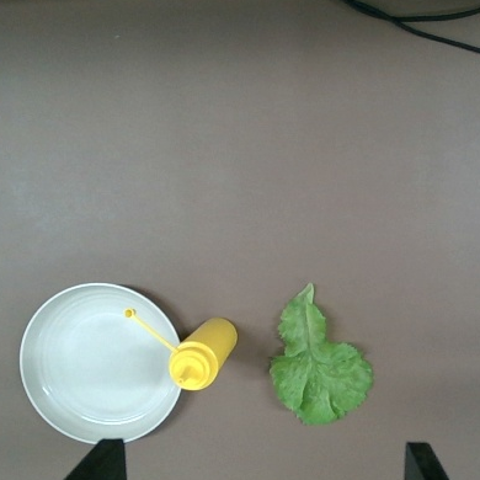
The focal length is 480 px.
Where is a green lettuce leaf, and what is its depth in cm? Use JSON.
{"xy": [320, 376], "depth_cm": 57.7}
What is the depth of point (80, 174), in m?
0.572
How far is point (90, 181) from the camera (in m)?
0.572
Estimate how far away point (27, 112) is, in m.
0.565
